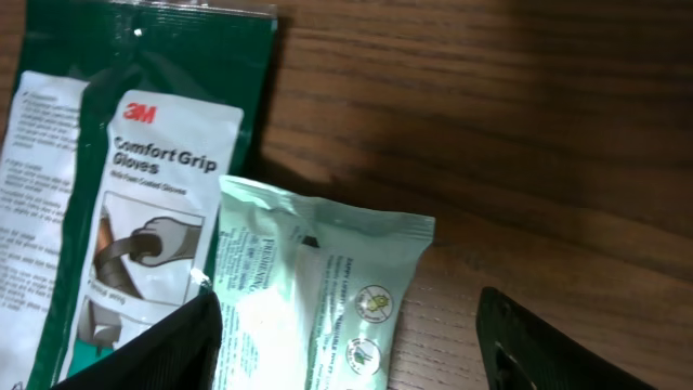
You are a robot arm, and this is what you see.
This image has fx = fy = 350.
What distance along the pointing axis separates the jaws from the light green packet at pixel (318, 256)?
35 mm
